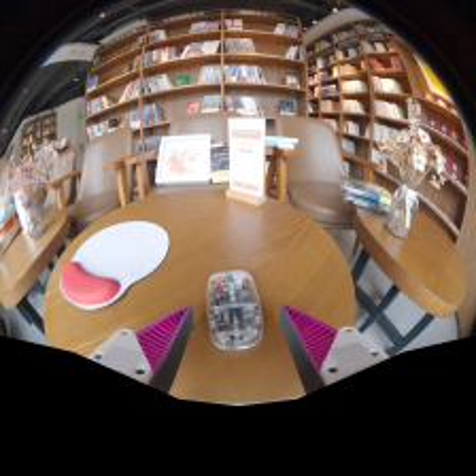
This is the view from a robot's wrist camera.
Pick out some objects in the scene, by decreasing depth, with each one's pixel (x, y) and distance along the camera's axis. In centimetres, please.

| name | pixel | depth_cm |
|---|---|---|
| book | [192, 107] | 168.3 |
| book | [287, 107] | 163.6 |
| brown leather chair | [313, 179] | 105.0 |
| book | [219, 156] | 93.6 |
| framed picture | [181, 158] | 93.0 |
| brown leather chair | [96, 196] | 89.7 |
| book | [351, 185] | 51.5 |
| white sign stand | [247, 137] | 40.3 |
| white mouse pad | [115, 258] | 29.0 |

